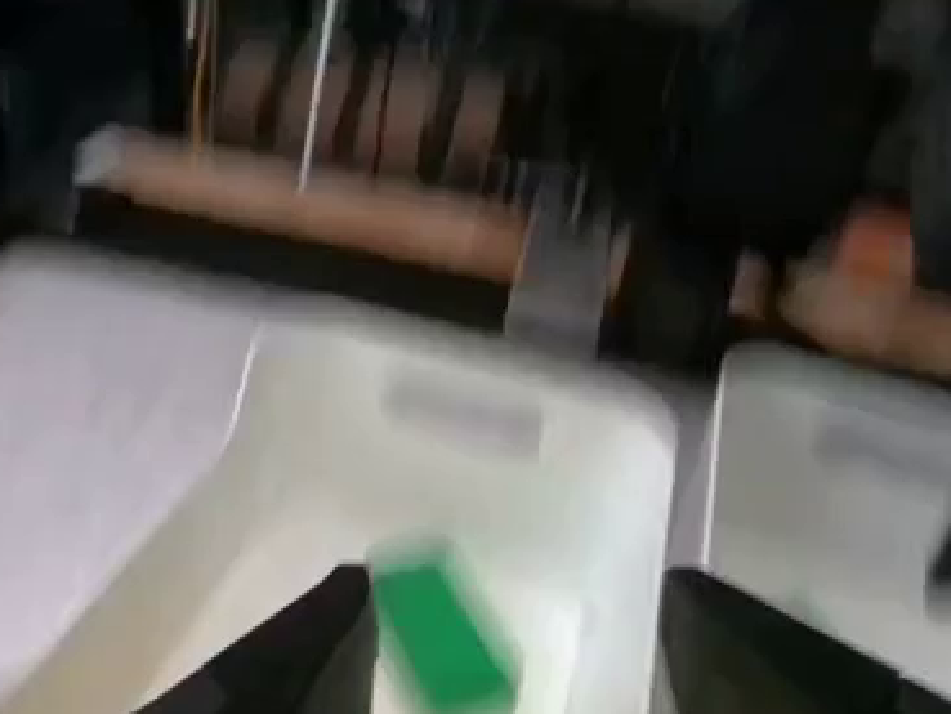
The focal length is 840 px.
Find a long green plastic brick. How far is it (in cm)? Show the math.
Pixel: (457, 668)
Edge pixels: (399, 666), (477, 621)
Apparent size = sqrt((477 - 399)^2 + (666 - 621)^2) = 90 px
Physical size ≈ 3.0 cm
Depth = focal length * physical size / apparent size = 840 * 3.0 / 90 = 28.0 cm
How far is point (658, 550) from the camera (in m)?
0.225
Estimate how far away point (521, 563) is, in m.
0.312
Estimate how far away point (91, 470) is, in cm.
32.8
